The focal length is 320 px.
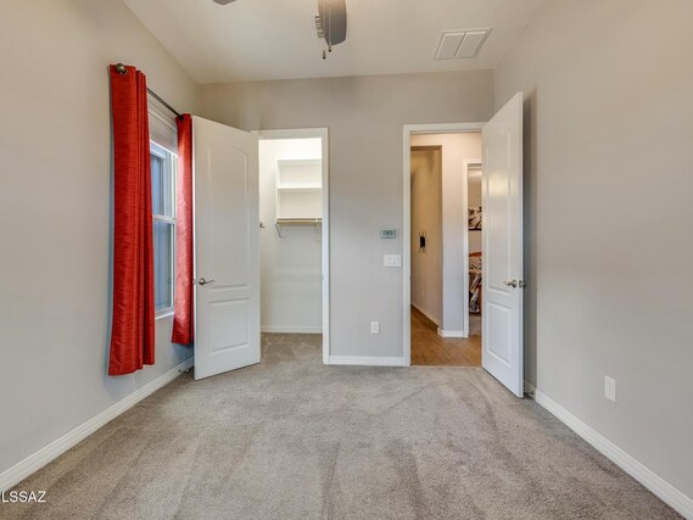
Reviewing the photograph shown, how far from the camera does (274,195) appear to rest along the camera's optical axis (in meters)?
4.33

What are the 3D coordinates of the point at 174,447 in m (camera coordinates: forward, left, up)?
(1.77, 0.97, -1.06)

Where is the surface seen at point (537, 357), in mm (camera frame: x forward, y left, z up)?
(2485, -1413, -726)

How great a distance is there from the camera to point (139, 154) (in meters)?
2.07

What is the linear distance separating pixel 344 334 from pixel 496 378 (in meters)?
1.39

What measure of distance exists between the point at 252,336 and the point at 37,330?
173 cm

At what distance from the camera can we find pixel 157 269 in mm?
2654

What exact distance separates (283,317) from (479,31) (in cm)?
370

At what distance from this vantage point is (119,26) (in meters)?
2.12

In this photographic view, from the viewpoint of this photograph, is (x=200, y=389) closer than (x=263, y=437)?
No

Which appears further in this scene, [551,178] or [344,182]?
[344,182]

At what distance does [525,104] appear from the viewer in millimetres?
2582

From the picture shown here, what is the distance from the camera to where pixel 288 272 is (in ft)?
14.5

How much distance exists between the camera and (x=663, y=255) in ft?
4.93

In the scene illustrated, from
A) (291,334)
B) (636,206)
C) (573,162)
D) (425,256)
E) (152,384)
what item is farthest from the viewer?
(425,256)

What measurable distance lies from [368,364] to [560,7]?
3088mm

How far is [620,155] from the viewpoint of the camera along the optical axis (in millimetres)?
1729

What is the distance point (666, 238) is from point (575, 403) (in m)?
1.14

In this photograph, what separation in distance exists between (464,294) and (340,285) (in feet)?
6.25

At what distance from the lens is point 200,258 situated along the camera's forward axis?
8.97 feet

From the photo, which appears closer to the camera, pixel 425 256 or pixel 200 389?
pixel 200 389

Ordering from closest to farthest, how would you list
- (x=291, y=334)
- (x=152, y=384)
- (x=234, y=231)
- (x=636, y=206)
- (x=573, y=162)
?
1. (x=636, y=206)
2. (x=573, y=162)
3. (x=152, y=384)
4. (x=234, y=231)
5. (x=291, y=334)

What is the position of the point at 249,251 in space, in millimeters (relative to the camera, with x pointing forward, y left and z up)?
(3079, 948, 81)
